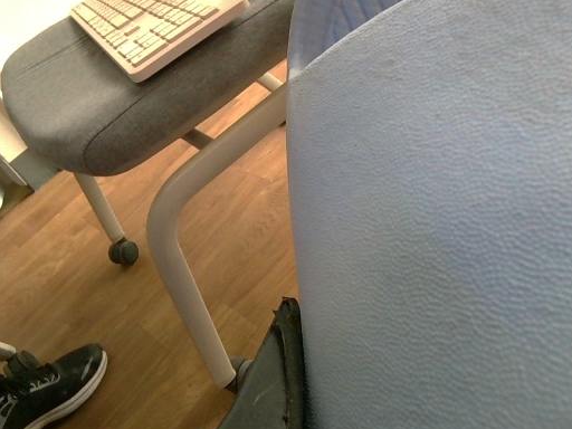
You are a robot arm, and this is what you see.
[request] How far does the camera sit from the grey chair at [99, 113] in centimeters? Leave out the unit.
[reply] 40.9
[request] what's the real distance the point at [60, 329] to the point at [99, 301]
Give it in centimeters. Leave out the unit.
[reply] 9.2
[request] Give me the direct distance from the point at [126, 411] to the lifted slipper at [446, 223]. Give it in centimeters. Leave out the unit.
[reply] 76.5
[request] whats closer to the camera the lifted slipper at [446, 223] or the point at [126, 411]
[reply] lifted slipper at [446, 223]
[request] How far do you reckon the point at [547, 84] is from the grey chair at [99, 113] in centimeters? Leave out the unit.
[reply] 41.5
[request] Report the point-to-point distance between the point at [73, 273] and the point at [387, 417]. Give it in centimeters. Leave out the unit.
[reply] 104.2
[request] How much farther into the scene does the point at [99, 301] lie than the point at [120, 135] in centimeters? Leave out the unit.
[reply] 47.9
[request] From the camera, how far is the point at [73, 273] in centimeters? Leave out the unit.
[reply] 97.7
